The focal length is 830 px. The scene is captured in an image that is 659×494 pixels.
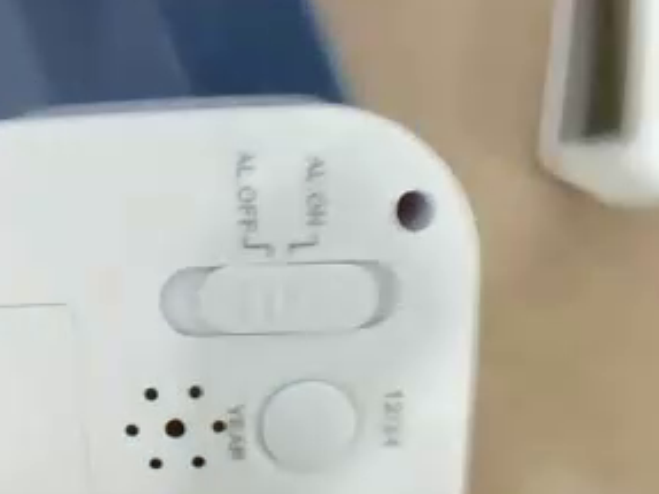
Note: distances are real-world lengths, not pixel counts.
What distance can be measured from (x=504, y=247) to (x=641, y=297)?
120 mm

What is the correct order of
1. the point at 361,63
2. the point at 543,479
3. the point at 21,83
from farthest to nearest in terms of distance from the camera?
the point at 543,479, the point at 361,63, the point at 21,83

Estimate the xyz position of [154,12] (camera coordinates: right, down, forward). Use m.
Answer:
(-0.066, -0.093, 0.314)

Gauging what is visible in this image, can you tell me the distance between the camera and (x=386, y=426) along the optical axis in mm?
89

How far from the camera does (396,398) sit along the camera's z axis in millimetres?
89

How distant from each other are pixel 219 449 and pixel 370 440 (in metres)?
0.017

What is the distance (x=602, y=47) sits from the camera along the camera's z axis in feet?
1.354

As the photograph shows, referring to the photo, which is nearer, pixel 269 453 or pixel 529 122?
pixel 269 453

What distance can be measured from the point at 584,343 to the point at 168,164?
15.63 inches

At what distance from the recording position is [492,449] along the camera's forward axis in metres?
0.399

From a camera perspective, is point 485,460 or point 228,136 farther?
point 485,460

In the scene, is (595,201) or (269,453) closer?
(269,453)

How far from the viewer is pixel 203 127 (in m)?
0.083

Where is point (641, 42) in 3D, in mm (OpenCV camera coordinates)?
(158, -102, 390)

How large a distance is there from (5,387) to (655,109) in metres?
0.364

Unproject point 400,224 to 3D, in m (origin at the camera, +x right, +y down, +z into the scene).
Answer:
(0.008, -0.002, 0.088)

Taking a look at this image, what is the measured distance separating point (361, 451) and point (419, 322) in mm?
15

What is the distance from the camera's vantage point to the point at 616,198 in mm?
431

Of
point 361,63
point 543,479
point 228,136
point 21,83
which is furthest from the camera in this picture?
point 543,479

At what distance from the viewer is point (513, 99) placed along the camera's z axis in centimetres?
42.7

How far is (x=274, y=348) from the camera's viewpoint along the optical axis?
0.086 meters

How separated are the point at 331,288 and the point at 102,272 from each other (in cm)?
2.4

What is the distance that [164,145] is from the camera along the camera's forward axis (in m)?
0.082
